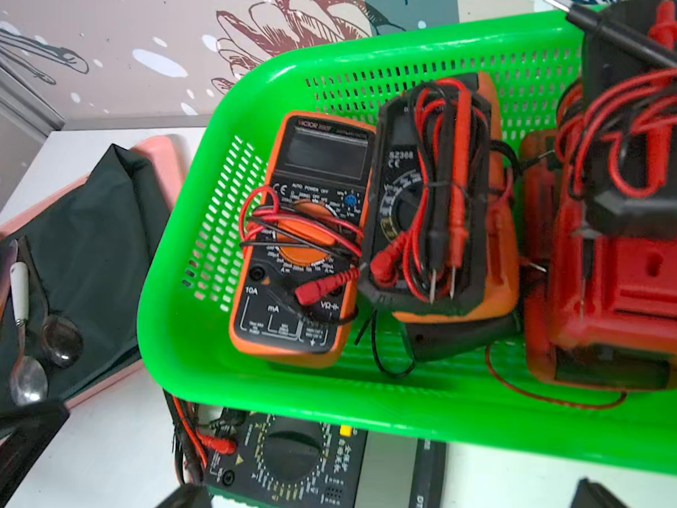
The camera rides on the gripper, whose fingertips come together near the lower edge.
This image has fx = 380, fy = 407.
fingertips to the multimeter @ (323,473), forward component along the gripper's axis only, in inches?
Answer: approx. 4.4 in
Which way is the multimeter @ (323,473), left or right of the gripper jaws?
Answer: left
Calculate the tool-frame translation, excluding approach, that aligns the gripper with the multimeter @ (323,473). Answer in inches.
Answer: left by 1.7 in, down by 5.1 in
